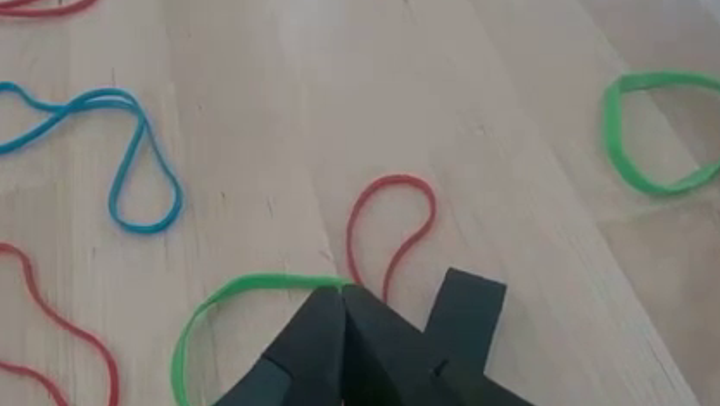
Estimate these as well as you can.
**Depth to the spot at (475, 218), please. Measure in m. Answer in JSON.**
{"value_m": 0.21}

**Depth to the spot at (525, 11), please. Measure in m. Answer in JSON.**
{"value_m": 0.27}

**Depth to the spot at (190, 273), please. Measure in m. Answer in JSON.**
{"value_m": 0.19}

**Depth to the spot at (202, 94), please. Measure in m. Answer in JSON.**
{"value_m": 0.24}

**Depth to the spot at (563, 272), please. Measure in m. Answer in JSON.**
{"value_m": 0.20}

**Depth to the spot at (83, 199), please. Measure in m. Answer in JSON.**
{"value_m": 0.21}

